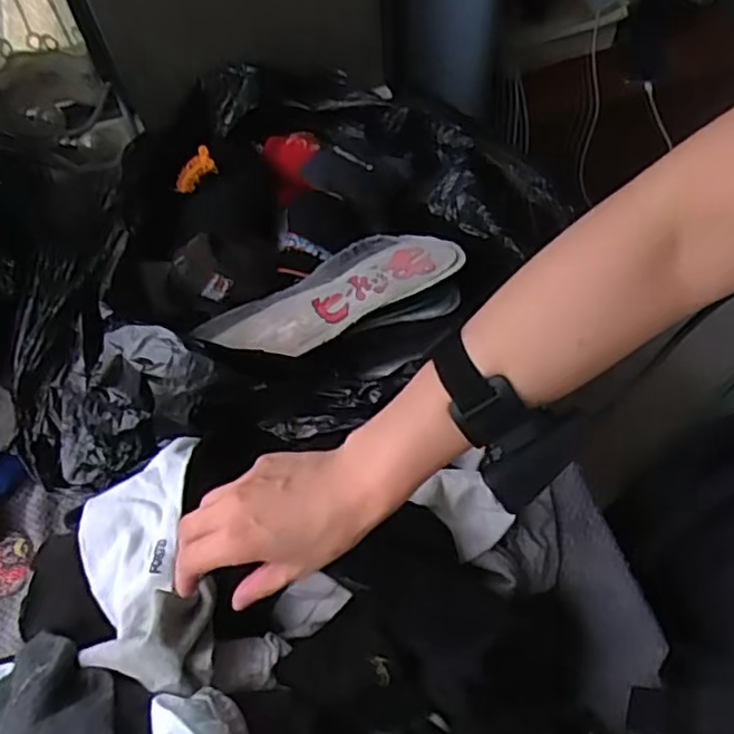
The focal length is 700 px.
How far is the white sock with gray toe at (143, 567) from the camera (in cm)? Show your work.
Edge pixels: (177, 438), (182, 695)
True size ≈ 18.1 cm
Size in the image = √((182 − 177)² + (695 − 438)²) = 257 px
Depth = focal length × true size ÷ size in the image = 700 × 18.1 ÷ 257 = 49.3 cm
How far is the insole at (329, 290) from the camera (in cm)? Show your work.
Edge pixels: (192, 336), (465, 257)
True size ≈ 25.8 cm
Size in the image = √((465 − 192)² + (336 − 257)²) = 284 px
Depth = focal length × true size ÷ size in the image = 700 × 25.8 ÷ 284 = 63.6 cm
